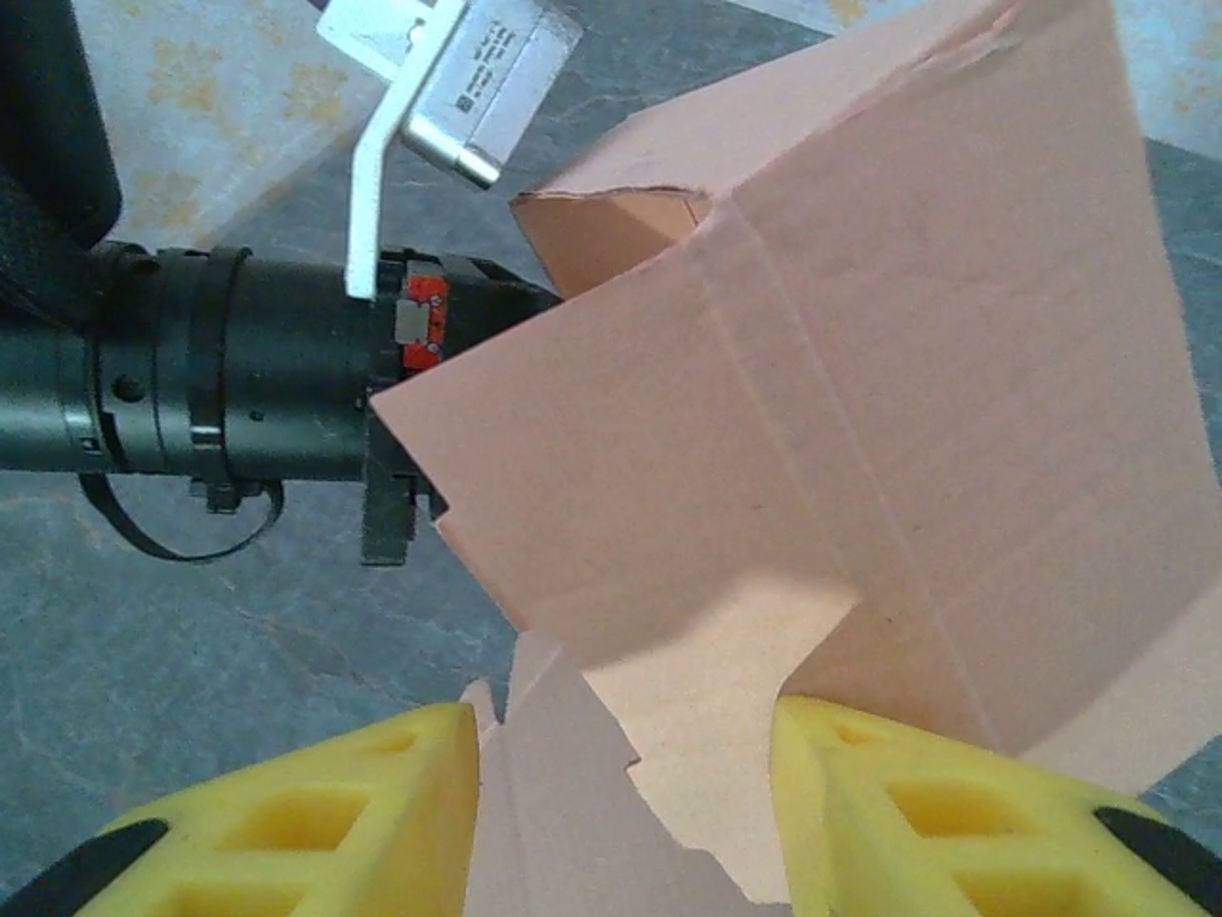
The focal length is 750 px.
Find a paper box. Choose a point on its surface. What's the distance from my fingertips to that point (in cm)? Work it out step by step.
Where the fingertips would meet: at (621, 733), depth ≈ 9.3 cm
Paper box: at (846, 434), depth ≈ 8.1 cm
Ahead = object depth − fingertip depth = 8.1 − 9.3 = -1.2 cm
Right of the fingertips ≈ 2.4 cm
Down from the fingertips ≈ -3.7 cm
Total distance = √(ahead² + right² + down²) = √((-1.2)² + 2.4² + (-3.7)²) = 4.6 cm
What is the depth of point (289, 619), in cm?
38.5
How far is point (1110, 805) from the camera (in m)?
0.065
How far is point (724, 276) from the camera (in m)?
0.074
